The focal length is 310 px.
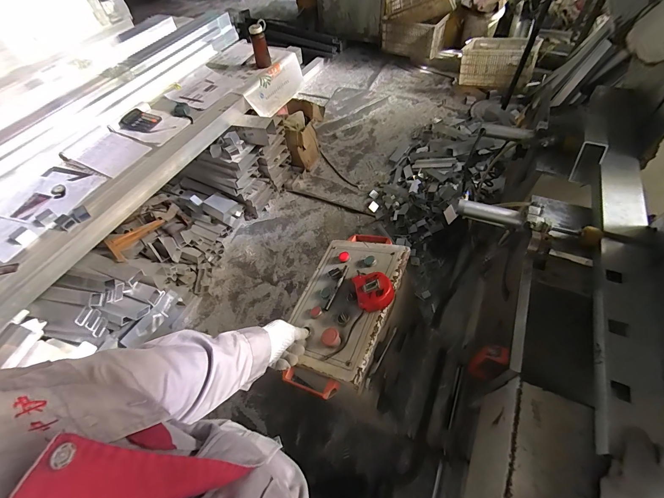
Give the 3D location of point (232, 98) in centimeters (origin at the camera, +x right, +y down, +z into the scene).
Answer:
(-49.1, -74.4, 155.3)

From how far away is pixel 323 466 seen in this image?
48.51 inches

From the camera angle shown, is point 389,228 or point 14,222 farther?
point 389,228

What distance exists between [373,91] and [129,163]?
1.947 meters

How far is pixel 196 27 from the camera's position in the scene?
1822mm

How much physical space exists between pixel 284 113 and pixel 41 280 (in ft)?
4.754

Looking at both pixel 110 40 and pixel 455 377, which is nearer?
pixel 455 377

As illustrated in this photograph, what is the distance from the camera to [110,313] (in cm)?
135.9

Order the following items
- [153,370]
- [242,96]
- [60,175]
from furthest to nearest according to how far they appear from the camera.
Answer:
[242,96], [60,175], [153,370]

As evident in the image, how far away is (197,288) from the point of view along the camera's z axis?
1627mm

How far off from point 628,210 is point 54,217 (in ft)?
5.580

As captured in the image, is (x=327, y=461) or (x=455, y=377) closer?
(x=455, y=377)

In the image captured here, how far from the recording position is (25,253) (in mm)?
1070

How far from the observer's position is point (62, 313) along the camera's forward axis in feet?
4.178

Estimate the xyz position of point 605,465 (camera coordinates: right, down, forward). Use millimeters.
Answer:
(402, 318, 461)

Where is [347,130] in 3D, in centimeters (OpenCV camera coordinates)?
(11.7, -87.8, 232.1)

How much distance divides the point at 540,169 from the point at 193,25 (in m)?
2.018

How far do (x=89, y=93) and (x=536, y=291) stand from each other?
2011 mm

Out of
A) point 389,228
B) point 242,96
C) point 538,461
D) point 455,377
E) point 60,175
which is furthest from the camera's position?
point 389,228

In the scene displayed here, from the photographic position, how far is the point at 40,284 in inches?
40.74

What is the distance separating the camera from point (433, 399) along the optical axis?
0.939 meters

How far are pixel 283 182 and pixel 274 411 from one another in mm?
1313

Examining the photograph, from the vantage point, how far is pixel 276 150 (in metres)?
1.757
